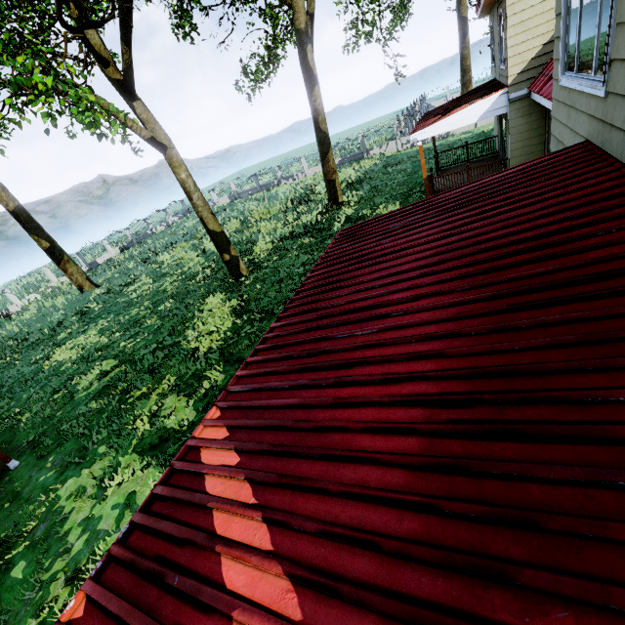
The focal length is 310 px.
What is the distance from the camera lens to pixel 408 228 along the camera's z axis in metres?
3.93

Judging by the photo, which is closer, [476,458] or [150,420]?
[476,458]

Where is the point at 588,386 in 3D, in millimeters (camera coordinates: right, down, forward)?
(1202, 321, 1361)

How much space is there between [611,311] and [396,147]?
1254 inches

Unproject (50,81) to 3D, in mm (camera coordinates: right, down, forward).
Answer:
(-4546, -4004, 5418)

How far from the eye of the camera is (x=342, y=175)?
84.7ft

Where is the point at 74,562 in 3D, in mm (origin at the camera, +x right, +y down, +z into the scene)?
(-4173, 4396, 5484)

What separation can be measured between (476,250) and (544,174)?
1540 mm

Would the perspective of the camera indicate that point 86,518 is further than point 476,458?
Yes

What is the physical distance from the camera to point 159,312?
14578 mm

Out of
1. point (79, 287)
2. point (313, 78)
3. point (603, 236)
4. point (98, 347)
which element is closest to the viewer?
point (603, 236)

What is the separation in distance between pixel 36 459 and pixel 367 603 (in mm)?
10968

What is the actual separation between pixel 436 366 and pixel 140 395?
9.72 metres

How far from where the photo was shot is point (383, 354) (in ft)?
7.11

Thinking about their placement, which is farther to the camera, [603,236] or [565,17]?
[565,17]

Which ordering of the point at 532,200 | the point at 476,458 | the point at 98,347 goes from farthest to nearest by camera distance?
the point at 98,347
the point at 532,200
the point at 476,458

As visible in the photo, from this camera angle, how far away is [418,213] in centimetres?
415

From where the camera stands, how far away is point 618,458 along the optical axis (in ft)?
3.65

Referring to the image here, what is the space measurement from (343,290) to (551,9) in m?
11.9

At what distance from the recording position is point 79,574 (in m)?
5.23

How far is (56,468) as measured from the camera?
25.5 ft

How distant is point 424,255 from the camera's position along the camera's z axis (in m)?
3.07

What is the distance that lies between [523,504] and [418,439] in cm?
47
